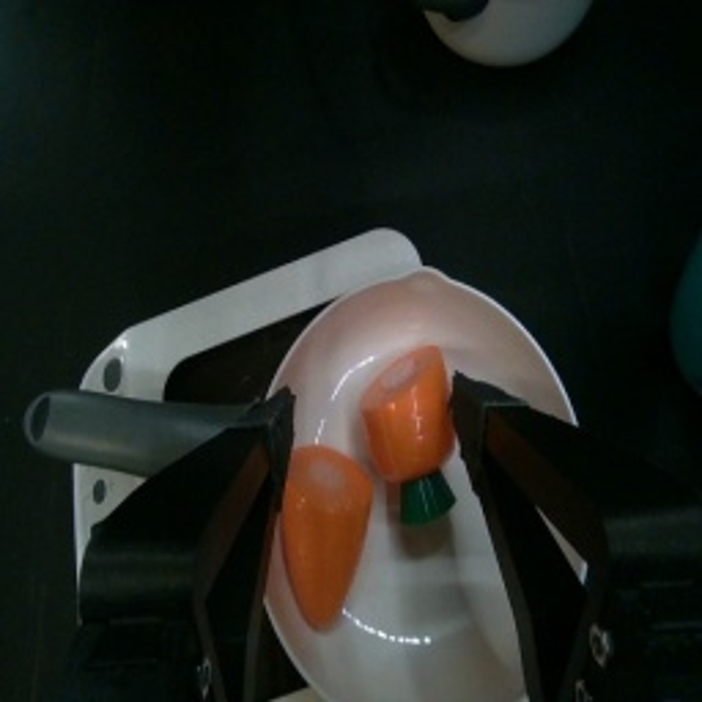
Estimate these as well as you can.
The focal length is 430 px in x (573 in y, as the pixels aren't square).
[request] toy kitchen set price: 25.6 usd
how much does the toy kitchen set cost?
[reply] the toy kitchen set costs 25.6 usd.
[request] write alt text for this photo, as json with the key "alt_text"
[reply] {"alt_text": "a black gripper over a white pan holding two pieces of a toy carrot, on a dark surface"}
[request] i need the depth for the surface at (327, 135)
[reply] Roughly 25.9 cm.
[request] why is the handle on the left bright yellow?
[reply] it's not yellow, it's dark grey
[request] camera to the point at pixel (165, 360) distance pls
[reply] About 20.1 cm from the camera.
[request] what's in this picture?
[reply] a black two-fingered gripper is held over a white pan with two orange toy carrot pieces in it, all on a dark surface.
